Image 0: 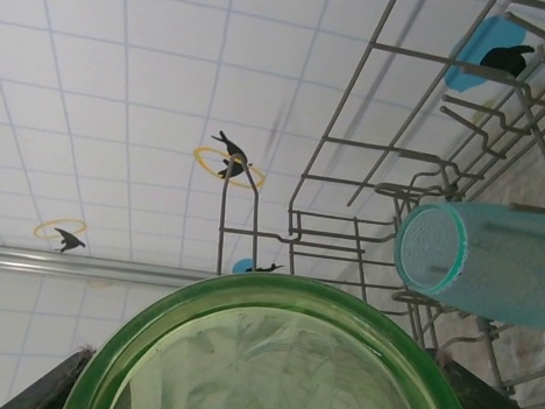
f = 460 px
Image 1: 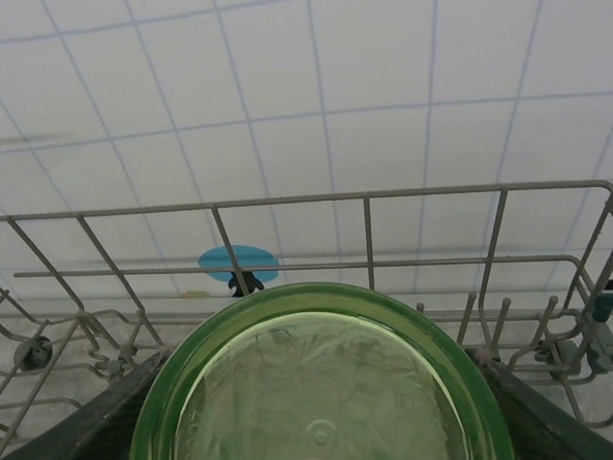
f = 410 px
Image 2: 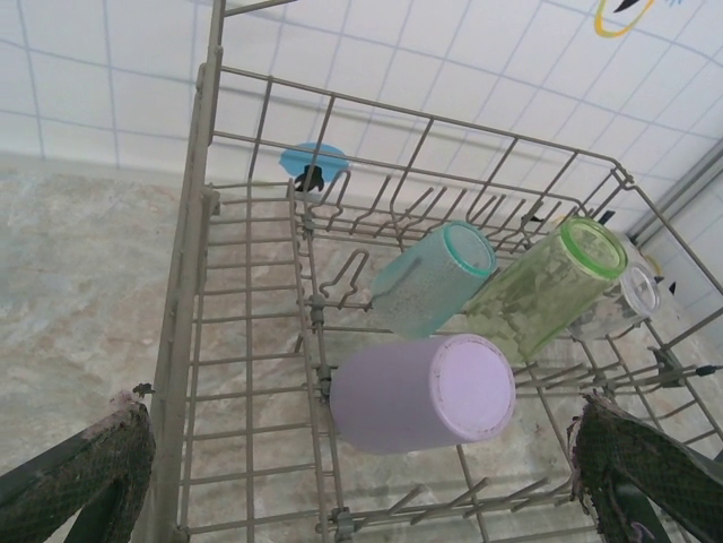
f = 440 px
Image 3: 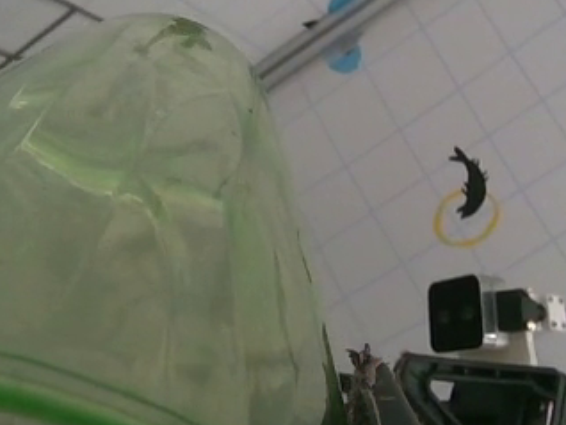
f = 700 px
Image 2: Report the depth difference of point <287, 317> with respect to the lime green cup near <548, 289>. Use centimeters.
By about 6.6 centimetres.
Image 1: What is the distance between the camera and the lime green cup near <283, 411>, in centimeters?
Maybe 9.0 centimetres.
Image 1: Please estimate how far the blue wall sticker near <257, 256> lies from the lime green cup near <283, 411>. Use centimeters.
approx 34.0 centimetres
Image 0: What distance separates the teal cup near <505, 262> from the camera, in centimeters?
Around 25.4 centimetres.
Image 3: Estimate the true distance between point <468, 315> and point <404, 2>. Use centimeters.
Around 57.7 centimetres.
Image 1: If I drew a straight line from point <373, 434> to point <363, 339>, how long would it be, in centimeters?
~2.0 centimetres
